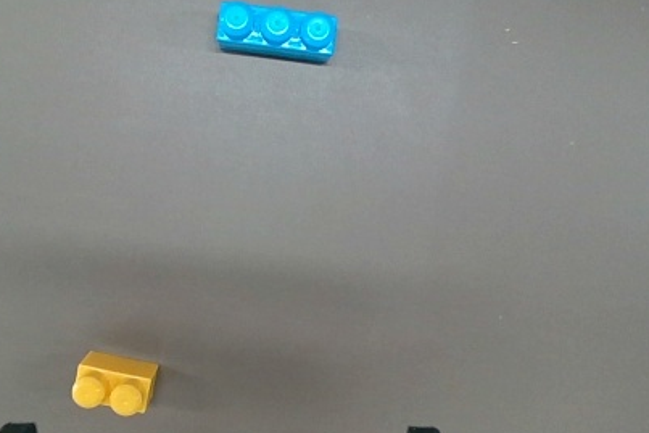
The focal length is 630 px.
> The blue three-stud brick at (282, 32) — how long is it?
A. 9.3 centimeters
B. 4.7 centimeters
A
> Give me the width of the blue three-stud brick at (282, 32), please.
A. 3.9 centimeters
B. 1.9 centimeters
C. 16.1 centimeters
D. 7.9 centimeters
A
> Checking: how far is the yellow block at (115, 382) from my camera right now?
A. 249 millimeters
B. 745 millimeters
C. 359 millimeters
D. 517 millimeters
D
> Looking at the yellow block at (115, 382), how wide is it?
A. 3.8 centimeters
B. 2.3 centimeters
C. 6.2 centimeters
C
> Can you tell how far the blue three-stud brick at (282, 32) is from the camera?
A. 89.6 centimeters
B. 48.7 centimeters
B
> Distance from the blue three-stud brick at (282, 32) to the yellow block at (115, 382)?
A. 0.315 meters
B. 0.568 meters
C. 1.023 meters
A
